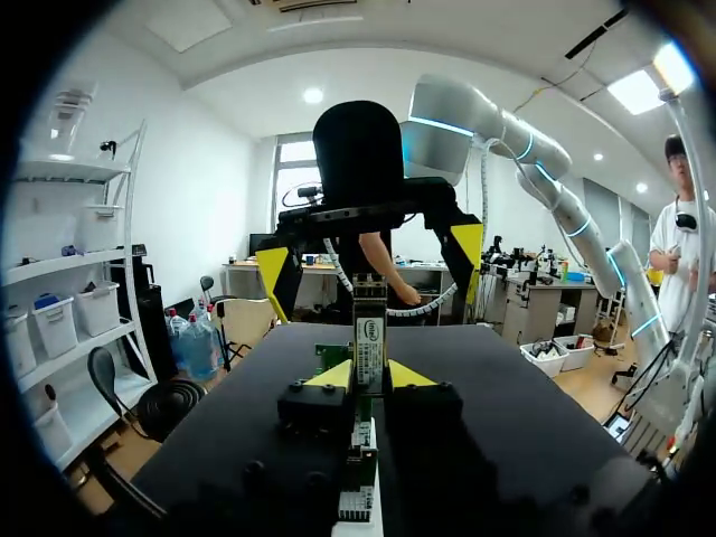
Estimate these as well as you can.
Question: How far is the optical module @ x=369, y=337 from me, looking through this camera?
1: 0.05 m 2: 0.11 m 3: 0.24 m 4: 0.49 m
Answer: 2

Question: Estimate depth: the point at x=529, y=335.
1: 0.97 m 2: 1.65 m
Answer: 2

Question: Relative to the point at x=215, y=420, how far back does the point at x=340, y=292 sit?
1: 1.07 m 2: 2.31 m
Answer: 2

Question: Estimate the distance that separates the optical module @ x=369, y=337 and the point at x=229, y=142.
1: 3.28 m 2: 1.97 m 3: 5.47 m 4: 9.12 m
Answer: 1

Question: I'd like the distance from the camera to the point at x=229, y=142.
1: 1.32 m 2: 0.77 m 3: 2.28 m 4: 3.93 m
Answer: 3

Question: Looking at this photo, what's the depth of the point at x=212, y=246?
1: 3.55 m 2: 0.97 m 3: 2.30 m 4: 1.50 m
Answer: 3

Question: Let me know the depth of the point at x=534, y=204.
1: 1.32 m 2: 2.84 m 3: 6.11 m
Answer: 2

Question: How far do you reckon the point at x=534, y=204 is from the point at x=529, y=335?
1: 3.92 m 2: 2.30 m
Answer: 2

